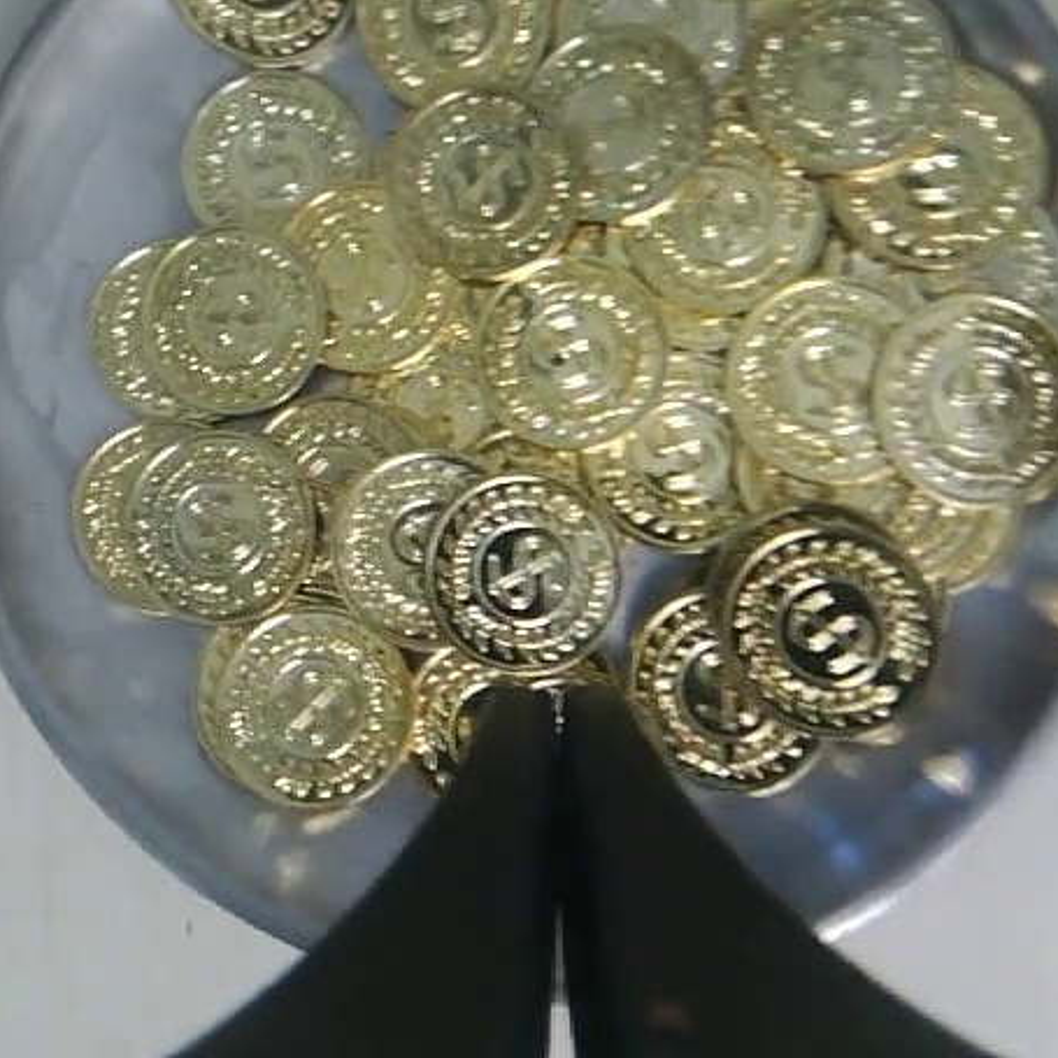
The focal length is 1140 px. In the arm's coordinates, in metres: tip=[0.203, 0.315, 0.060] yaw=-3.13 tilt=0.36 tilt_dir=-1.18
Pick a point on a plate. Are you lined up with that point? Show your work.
Plate: at (29, 163)
Where the gripper would land: (607, 648)
Error right in the picture ≈ -0.104 m
Error up in the picture ≈ 0.080 m
Picture right, in the arm's axes = (cos(yaw), sin(yaw)) = (cos(-3.13), sin(-3.13)) = (-1.000, -0.012)
Picture up, in the arm's axes = (-sin(yaw), cos(yaw)) = (0.012, -1.000)
Move = error right × picture right + error up × picture up = -0.104 × (-1.000, -0.012) + 0.080 × (0.012, -1.000) = (0.105, -0.079) m
Target = tip + move = (0.203, 0.315) + (0.105, -0.079) = (0.308, 0.236) m
Distance to move = √(0.105² + (-0.079)²) = 0.131 m
Lined up (within 0.02 m)? 0.131 ≥ 0.02, so no
